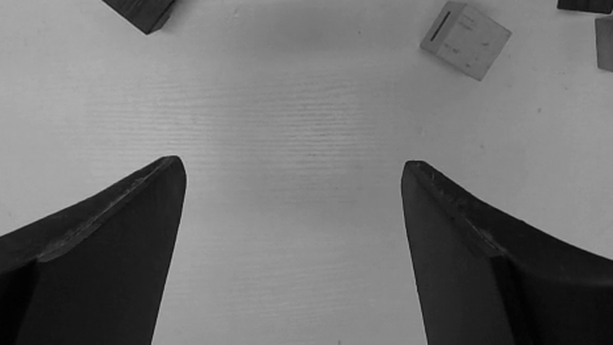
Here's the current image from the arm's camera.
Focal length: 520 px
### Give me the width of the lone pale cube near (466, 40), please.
Approximately 3.7 cm

